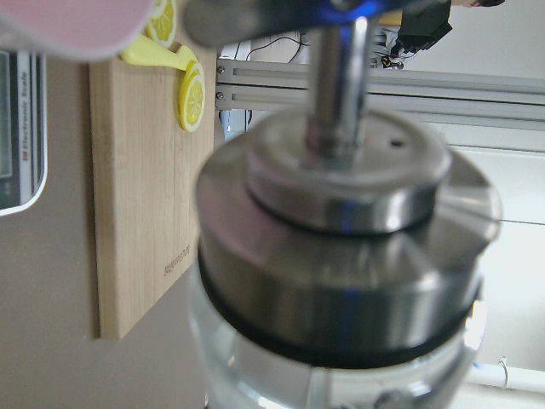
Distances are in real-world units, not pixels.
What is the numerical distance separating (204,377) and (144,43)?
1.736 feet

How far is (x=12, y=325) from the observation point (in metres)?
0.218

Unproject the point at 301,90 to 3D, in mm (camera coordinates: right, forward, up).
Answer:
(36, 518, 148)

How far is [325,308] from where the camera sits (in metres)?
0.200

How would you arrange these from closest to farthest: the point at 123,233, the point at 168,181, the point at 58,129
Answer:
the point at 58,129, the point at 123,233, the point at 168,181

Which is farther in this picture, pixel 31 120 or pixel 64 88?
pixel 64 88

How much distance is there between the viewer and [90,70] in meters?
0.262

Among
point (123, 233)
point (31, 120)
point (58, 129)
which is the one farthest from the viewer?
point (123, 233)

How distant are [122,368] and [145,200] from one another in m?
0.156

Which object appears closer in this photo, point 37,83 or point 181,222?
point 37,83

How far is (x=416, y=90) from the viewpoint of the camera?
1.630 ft

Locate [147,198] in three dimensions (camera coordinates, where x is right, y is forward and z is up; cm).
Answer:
(-10.7, 33.5, 0.4)

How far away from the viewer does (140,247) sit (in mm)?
331

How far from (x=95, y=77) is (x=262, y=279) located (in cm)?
17.7

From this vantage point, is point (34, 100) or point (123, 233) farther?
point (123, 233)

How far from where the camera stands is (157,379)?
440mm

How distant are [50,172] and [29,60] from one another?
74mm

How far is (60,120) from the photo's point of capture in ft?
0.790

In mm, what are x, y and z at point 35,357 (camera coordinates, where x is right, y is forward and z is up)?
(-145, 239, -94)

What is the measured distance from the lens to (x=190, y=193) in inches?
17.27

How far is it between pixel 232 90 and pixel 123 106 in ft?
0.875

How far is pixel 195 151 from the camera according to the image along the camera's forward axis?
0.441 m

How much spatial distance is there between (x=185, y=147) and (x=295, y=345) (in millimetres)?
261
